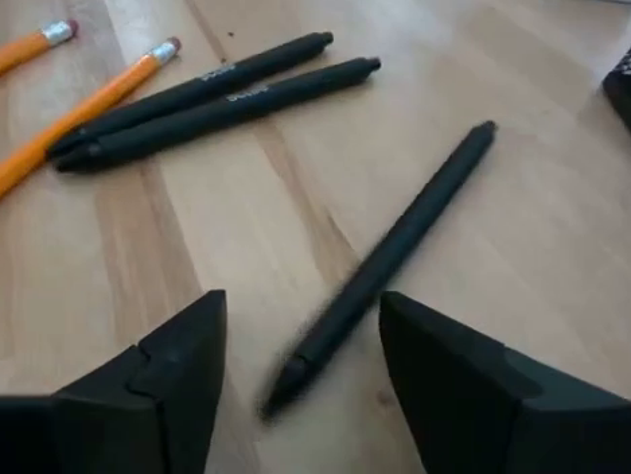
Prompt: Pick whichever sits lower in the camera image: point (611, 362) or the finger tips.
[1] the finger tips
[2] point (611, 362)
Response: [2]

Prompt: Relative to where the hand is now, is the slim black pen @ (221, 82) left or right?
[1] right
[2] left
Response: [2]

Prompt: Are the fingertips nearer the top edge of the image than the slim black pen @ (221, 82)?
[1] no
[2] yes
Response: [1]

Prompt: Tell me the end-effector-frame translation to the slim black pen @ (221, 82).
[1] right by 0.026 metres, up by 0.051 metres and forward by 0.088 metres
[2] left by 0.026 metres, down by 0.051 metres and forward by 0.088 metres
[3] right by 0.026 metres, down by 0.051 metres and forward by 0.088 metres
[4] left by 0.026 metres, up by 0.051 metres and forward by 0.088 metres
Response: [4]

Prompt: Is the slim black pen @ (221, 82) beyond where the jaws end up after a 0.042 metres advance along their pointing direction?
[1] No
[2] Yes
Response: [2]

